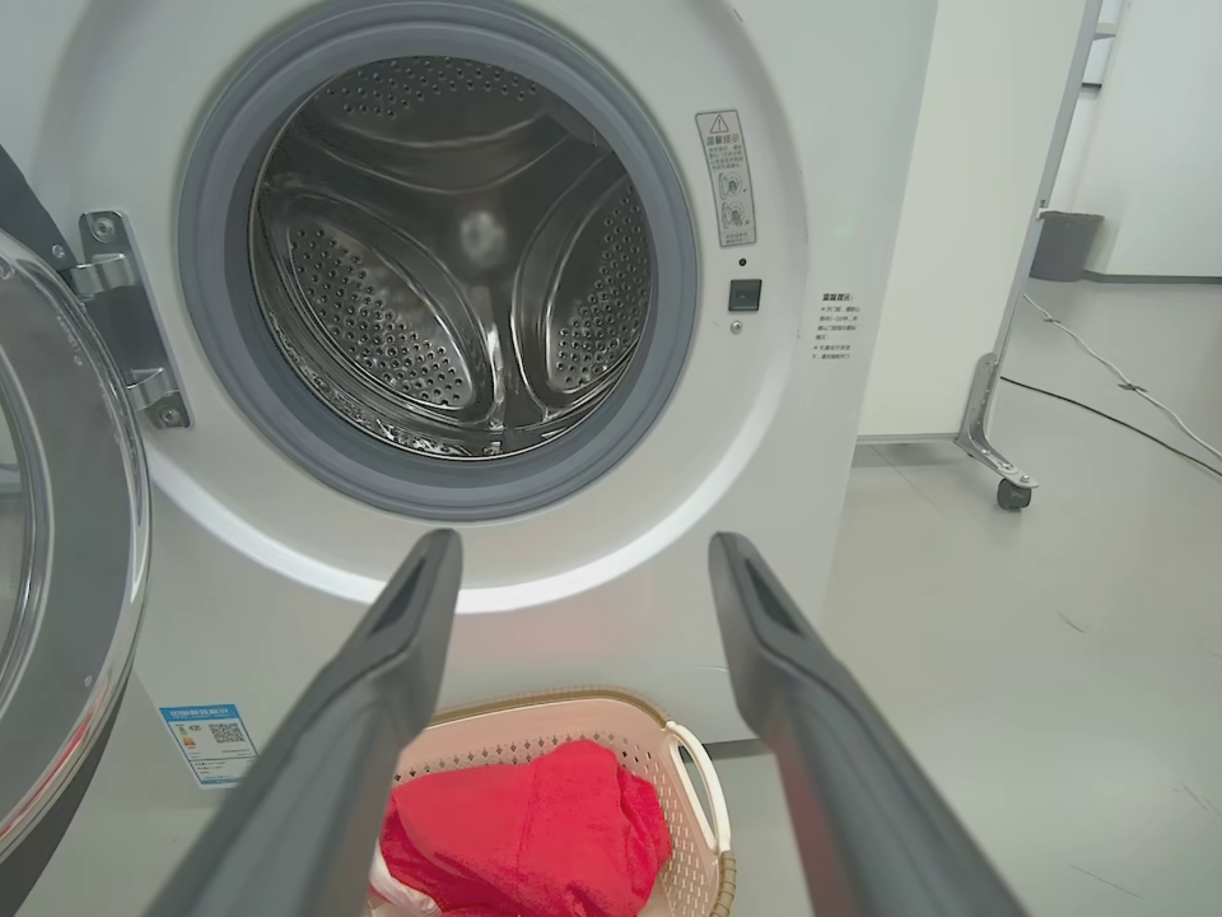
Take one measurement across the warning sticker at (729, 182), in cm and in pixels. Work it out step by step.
Actual size ≈ 7.9 cm
Opposite edges: (715, 111), (743, 245)
Apparent size = √((743 − 715)² + (245 − 111)²) = 137 px
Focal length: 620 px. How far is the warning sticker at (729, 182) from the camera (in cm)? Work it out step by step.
Distance = focal length × actual size / apparent size = 620 × 7.9 / 137 = 35.8 cm
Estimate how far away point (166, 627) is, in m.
0.477
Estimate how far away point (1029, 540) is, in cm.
111.0
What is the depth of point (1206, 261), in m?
2.550
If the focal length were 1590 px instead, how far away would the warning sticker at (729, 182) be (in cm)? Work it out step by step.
Distance = focal length × actual size / apparent size = 1590 × 7.9 / 137 = 91.7 cm
